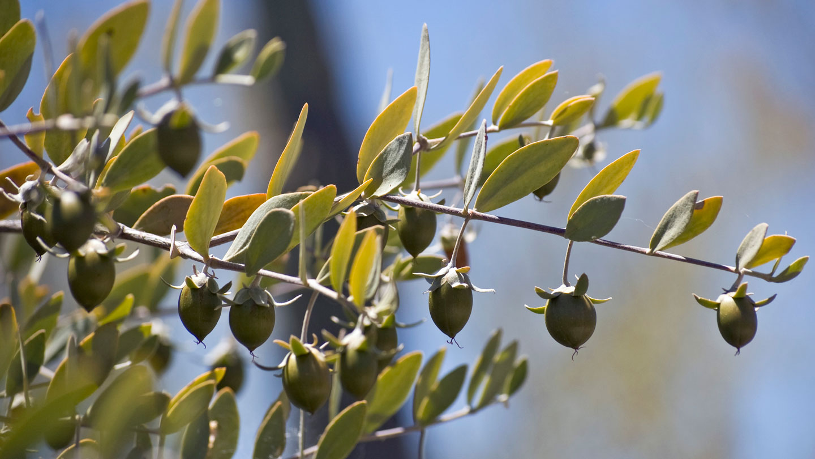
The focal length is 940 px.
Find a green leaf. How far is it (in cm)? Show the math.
Position in the image: (421, 77)
Edge pixels: (416, 134), (426, 24)
Size in the image = √((426 − 416)² + (134 − 24)²) = 110 px
Actual size ≈ 3.2 cm
Depth = focal length × actual size / size in the image = 940 × 3.2 / 110 = 27.3 cm
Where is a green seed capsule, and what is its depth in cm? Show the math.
Position in the image: (179, 140)
Edge pixels: (177, 107), (181, 175)
Size in the image = √((181 − 177)² + (175 − 107)²) = 68 px
Actual size ≈ 1.9 cm
Depth = focal length × actual size / size in the image = 940 × 1.9 / 68 = 26.3 cm
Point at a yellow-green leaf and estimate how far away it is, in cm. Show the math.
Position in the image: (525, 171)
Edge pixels: (475, 205), (576, 137)
Size in the image = √((576 − 475)² + (205 − 137)²) = 122 px
Actual size ≈ 3.3 cm
Depth = focal length × actual size / size in the image = 940 × 3.3 / 122 = 25.4 cm
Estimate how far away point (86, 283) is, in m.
0.25
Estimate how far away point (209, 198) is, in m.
0.24
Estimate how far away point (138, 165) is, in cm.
25.6
